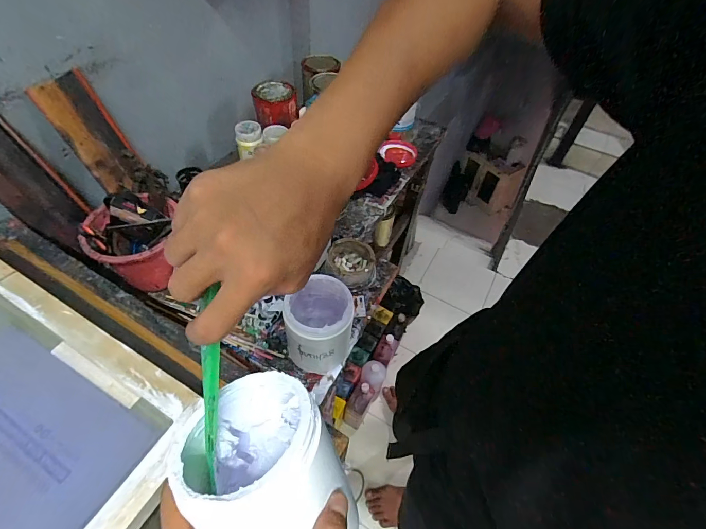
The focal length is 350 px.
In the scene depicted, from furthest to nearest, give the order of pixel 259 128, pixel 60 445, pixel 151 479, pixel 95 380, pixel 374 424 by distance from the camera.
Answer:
1. pixel 374 424
2. pixel 259 128
3. pixel 95 380
4. pixel 60 445
5. pixel 151 479

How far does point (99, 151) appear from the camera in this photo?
0.660m

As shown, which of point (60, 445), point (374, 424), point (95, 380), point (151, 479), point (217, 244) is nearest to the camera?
point (217, 244)

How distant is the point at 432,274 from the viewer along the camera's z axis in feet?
5.594

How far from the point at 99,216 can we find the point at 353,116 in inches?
22.22

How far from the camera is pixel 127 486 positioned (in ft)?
1.029

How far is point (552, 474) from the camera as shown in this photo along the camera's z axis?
12.62 inches

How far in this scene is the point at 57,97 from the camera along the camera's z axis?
0.601m

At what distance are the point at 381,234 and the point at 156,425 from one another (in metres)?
0.900

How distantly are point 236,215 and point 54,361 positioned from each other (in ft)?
1.246

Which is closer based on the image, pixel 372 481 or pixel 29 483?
pixel 29 483

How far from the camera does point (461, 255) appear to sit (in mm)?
1840

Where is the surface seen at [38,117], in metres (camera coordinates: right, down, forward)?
(-0.522, -0.244, 0.587)

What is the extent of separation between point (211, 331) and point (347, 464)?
1.185 meters

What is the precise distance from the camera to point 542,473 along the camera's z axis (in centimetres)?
32.2

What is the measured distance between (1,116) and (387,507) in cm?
131.1

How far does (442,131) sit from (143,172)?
0.819m

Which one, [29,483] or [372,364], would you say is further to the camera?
[372,364]

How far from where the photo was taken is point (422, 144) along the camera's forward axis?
3.363 feet

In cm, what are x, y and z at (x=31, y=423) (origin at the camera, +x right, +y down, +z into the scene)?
(-33.3, 16.4, 36.6)

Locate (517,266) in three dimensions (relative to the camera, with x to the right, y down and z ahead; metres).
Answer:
(0.815, 0.011, 1.749)

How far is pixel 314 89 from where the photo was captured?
93.2 cm

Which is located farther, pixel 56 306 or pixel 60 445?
pixel 56 306
